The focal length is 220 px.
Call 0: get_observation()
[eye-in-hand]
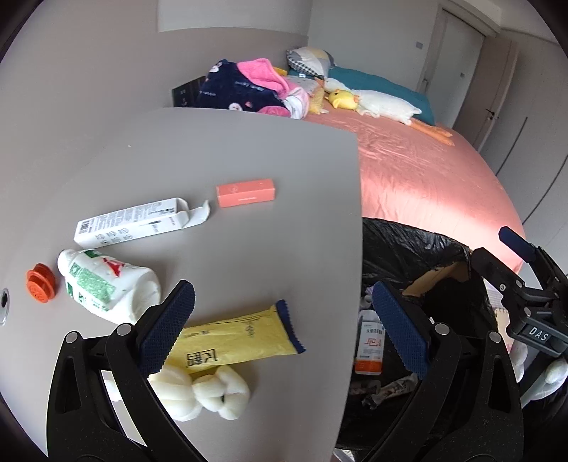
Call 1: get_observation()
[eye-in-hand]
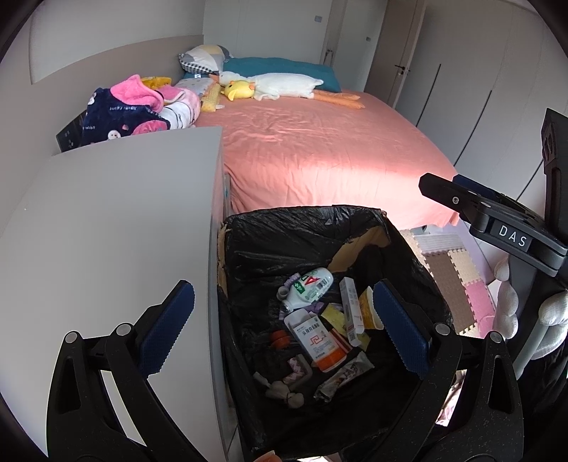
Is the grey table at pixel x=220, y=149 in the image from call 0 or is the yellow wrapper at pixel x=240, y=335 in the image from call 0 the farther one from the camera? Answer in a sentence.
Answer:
Of the grey table at pixel x=220, y=149 in the image from call 0 and the yellow wrapper at pixel x=240, y=335 in the image from call 0, the one with the larger depth is the grey table.
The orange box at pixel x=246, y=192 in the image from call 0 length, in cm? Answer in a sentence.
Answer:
Tip to tip, the orange box at pixel x=246, y=192 in the image from call 0 measures about 6.7 cm.
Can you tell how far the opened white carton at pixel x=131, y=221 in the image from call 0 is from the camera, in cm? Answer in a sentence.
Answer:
From the lens, the opened white carton at pixel x=131, y=221 in the image from call 0 is about 18.8 cm away.
